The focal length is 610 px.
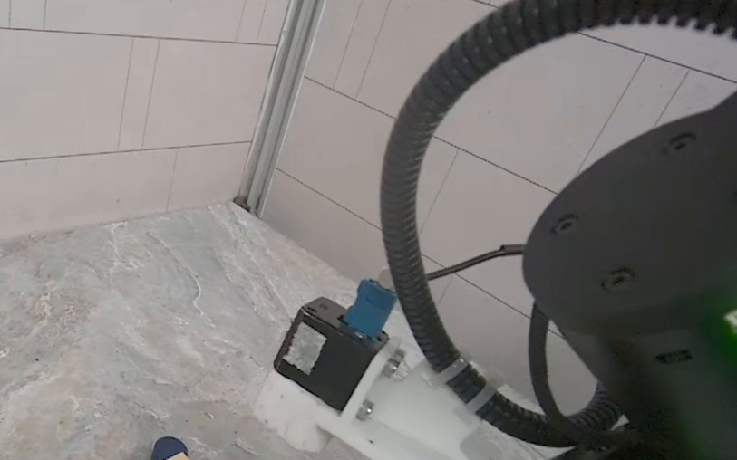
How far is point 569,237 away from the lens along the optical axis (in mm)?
178

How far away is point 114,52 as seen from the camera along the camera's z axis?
0.652 meters

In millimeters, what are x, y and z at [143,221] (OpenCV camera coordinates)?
(-280, -14, 730)

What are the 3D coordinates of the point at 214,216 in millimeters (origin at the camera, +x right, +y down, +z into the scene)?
(-208, -18, 813)

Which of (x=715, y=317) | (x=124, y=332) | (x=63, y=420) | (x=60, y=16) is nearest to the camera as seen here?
(x=715, y=317)

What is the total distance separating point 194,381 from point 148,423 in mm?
72

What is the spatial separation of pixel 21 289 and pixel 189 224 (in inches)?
10.68

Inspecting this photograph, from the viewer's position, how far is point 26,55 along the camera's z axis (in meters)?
0.566

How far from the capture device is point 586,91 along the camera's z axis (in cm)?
72.9

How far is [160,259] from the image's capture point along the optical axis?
0.665 metres

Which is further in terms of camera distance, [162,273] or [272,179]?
[272,179]

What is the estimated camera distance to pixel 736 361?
15.1cm

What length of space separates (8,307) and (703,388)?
0.517m

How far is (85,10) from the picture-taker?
606mm

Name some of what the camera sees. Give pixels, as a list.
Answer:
- dark blue cap (168, 445)

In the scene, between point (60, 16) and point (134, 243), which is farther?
point (134, 243)

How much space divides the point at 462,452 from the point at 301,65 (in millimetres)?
726

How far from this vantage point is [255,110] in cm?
87.9
